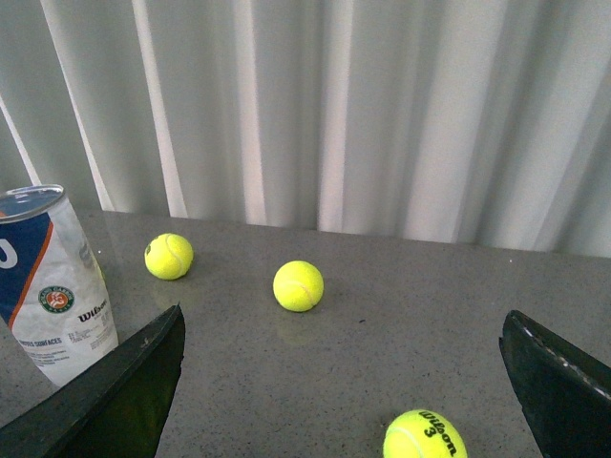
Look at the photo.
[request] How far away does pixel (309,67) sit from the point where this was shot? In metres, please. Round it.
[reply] About 0.59 m
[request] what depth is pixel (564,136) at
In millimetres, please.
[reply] About 572 mm
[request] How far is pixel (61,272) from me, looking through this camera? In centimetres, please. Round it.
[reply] About 32 cm
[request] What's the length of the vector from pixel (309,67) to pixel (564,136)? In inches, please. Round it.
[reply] About 16 in
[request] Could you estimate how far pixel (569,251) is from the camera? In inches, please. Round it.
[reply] About 27 in
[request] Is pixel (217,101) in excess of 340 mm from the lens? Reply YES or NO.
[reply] YES
